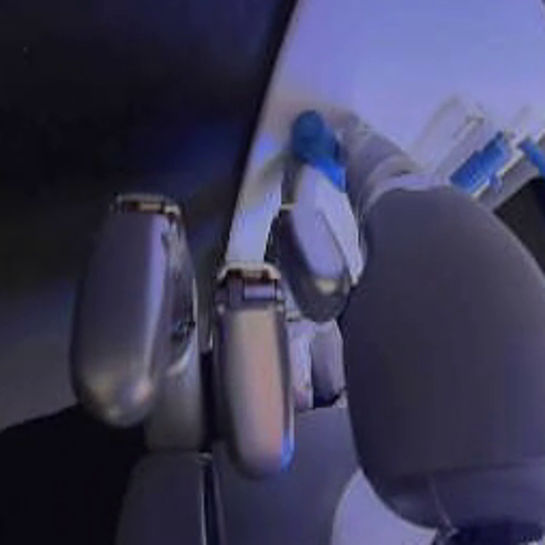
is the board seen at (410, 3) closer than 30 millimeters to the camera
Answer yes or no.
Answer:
no
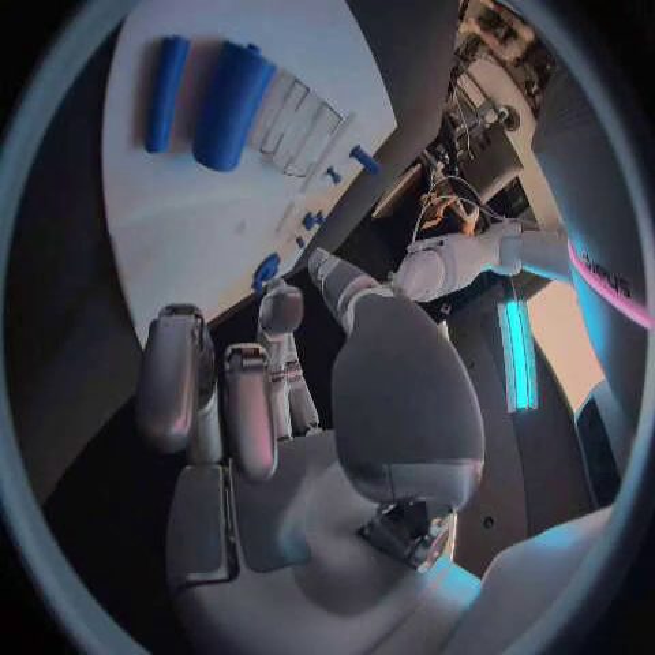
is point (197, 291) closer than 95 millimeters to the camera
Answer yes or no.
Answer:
no
